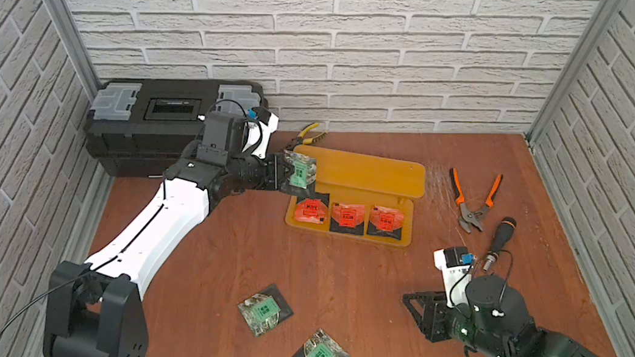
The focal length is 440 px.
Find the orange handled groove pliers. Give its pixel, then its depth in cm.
(468, 219), 104.7 cm
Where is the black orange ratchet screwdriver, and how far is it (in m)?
(509, 223), 1.013 m
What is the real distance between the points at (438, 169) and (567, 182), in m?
0.33
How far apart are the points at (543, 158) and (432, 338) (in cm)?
79.9
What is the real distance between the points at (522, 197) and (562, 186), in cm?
14.0
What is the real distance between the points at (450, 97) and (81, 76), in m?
0.94
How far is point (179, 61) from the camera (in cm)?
109.3
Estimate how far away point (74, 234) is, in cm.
106.8
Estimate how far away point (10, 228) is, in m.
0.83
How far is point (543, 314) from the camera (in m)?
0.92
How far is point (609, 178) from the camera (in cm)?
96.7
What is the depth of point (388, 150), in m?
1.20
